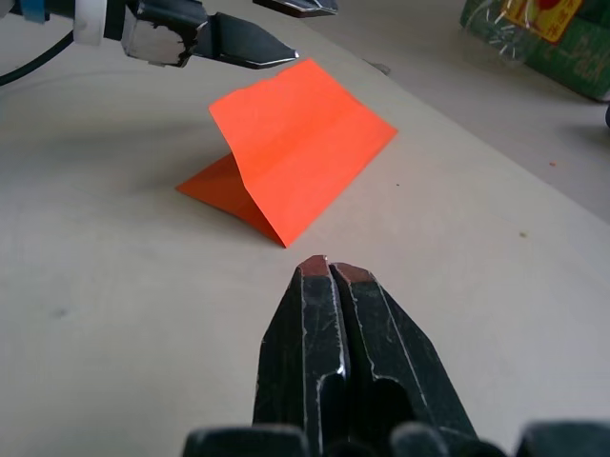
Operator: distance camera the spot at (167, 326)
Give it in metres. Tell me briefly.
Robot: The camera is separated from the spot at (167, 326) by 0.141 metres.
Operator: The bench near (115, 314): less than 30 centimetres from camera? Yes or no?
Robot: Yes
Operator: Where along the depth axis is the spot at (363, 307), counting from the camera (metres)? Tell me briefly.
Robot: In this image, the depth of the spot at (363, 307) is roughly 0.071 metres.
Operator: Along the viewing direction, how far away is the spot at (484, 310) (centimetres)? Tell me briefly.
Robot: Seen from the camera, the spot at (484, 310) lies at a depth of 16.1 centimetres.
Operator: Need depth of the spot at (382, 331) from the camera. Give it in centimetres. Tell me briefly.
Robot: The spot at (382, 331) has a depth from the camera of 6.7 centimetres.
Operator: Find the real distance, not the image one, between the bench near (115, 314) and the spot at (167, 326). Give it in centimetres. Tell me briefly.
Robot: The bench near (115, 314) and the spot at (167, 326) sit about 2.1 centimetres from each other.
